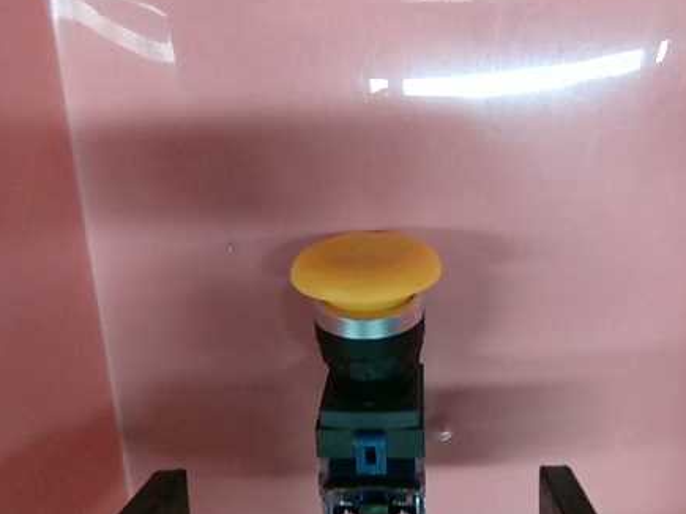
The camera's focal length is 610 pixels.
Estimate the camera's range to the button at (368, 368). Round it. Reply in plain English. It's 0.16 meters away.
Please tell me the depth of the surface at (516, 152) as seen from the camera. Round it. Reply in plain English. It's about 0.17 meters away.
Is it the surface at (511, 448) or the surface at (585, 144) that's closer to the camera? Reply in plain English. It looks like the surface at (585, 144) is nearer.
